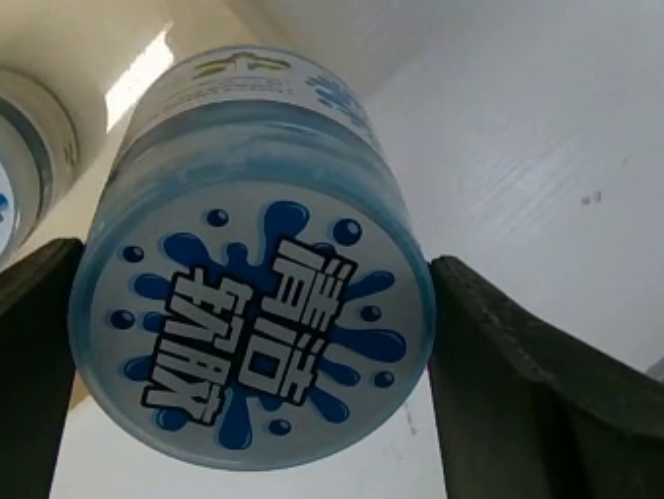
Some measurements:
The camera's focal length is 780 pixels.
Q1. Exceeds 3.6 centimetres in width: the blue-white patterned cylinder? Write 1 for yes and 0 for no.
A1. 1

Q2. Give the depth of the blue-white patterned cylinder relative to the camera. Tell me briefly.
A2. It's 12.6 centimetres away.

